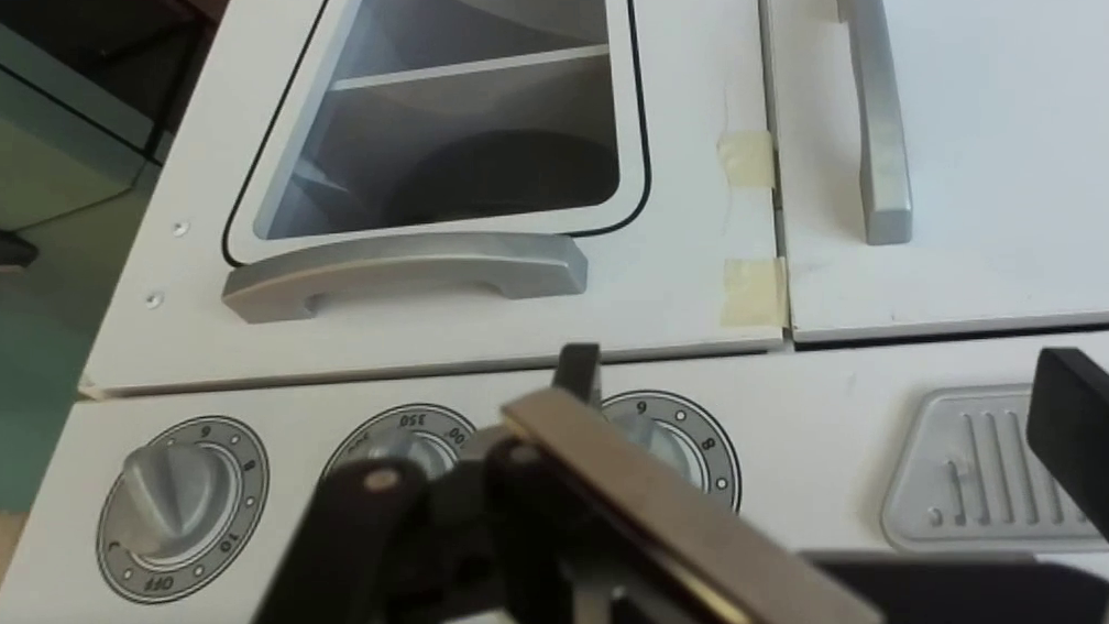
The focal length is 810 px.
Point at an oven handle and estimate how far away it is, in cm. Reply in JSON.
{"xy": [405, 272], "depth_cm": 25.1}
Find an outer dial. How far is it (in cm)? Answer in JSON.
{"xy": [168, 499], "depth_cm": 24.1}
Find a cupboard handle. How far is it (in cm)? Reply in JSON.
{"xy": [876, 91], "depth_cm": 24.5}
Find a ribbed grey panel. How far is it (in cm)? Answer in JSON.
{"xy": [981, 477], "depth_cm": 20.8}
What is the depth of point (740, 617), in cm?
7.6
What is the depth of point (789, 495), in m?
0.217
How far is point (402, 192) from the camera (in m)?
0.356
